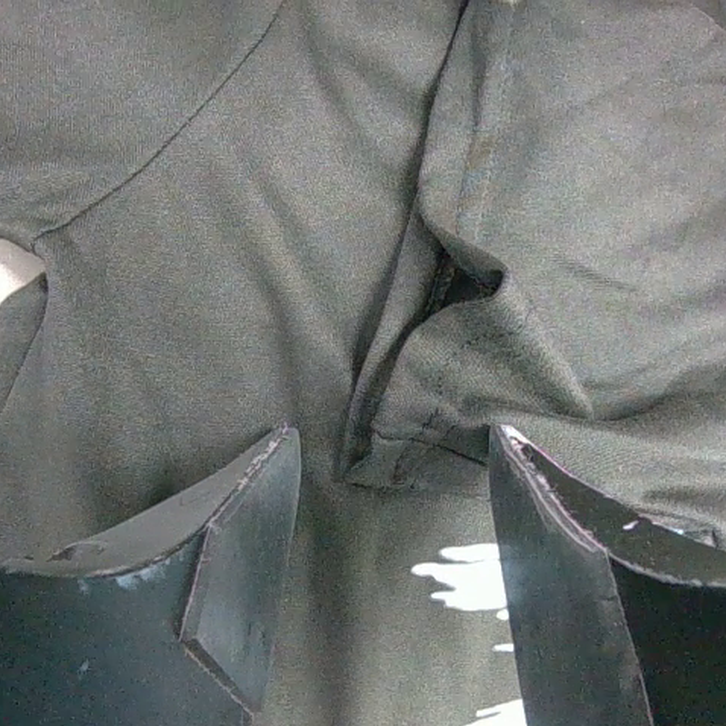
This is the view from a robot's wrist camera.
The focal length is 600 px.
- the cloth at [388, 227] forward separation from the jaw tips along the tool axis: 48 mm
